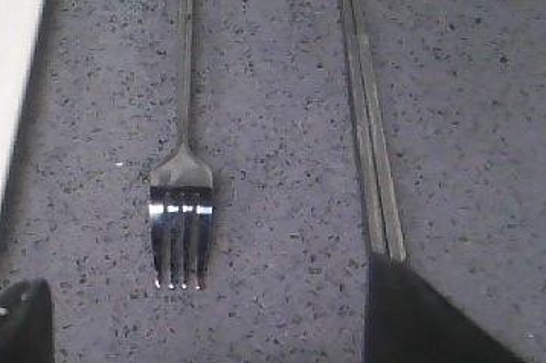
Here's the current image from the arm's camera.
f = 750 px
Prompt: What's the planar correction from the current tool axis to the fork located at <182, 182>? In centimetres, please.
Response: 1.1 cm to the left, 5.3 cm down.

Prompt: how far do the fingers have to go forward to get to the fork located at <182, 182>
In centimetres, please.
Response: 17.2 cm.

